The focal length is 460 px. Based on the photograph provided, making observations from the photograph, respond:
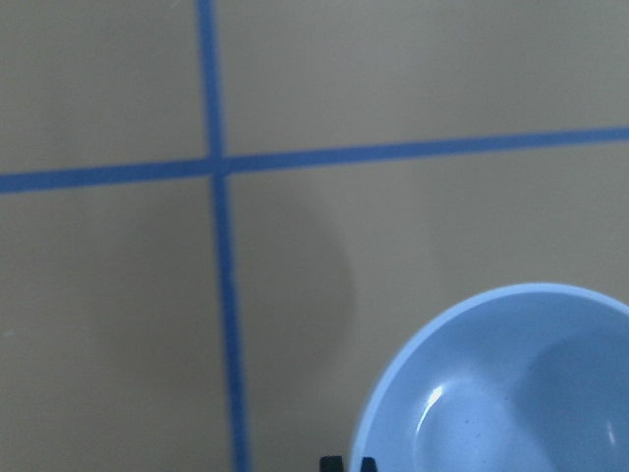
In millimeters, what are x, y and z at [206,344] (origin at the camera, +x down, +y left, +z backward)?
(64, 65, -275)

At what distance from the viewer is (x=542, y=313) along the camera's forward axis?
0.596 feet

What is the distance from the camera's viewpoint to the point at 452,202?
0.31 meters

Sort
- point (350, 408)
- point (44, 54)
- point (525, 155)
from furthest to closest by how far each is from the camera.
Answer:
point (525, 155), point (350, 408), point (44, 54)

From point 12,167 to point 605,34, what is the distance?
16.09 inches

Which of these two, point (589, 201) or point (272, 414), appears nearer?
point (272, 414)

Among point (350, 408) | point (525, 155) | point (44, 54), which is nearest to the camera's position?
point (44, 54)

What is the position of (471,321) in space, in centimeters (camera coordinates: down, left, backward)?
(3.4, -6.4, -18.5)

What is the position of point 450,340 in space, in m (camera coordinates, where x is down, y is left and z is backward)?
(0.043, -0.056, -0.189)

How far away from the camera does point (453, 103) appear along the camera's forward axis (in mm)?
309

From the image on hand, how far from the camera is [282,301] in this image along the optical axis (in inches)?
11.23

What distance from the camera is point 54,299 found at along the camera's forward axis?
25.7cm

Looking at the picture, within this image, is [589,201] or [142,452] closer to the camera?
[142,452]

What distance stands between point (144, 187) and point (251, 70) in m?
0.10

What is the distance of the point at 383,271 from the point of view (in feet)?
0.98

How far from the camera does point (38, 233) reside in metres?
0.26

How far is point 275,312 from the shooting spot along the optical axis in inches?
11.20

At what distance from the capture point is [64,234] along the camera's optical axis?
0.845ft

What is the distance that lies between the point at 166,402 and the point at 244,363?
50mm

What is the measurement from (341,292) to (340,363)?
4.6cm

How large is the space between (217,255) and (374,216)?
10.3cm

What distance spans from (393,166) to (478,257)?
87mm

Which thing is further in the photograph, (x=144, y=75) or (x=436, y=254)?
(x=436, y=254)
